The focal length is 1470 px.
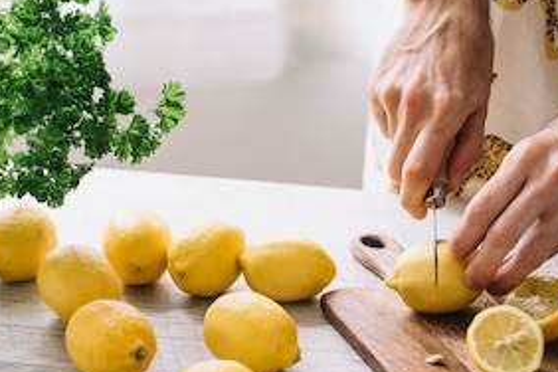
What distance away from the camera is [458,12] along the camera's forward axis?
4.86ft

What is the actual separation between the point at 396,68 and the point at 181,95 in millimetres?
268

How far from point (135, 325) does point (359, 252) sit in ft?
1.00

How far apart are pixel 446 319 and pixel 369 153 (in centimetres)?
51

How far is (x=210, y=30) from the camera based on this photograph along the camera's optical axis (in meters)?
2.53

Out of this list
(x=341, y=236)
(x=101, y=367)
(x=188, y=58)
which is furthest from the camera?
(x=188, y=58)

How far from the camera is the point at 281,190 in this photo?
1.58 meters

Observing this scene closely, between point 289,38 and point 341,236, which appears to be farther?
point 289,38

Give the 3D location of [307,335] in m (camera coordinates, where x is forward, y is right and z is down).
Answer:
(1.28, 0.02, 0.13)

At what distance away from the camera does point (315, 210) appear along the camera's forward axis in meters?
1.53

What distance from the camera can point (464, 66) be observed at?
1443mm

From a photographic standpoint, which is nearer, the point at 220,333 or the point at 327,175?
the point at 220,333

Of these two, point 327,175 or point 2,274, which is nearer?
point 2,274

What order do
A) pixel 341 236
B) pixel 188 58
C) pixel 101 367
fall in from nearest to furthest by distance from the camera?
pixel 101 367, pixel 341 236, pixel 188 58

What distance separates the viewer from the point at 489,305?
1.32 m

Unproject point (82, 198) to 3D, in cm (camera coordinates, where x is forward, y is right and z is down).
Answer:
(154, -20, 1)

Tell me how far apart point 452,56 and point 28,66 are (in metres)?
0.44

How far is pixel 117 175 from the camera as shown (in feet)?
5.26

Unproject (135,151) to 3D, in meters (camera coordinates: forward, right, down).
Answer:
(1.28, -0.12, -0.03)

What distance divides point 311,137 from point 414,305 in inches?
57.5

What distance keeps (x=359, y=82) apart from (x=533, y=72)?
3.73 ft

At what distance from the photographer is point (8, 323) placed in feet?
4.23

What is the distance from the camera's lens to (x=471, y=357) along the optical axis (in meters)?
1.19
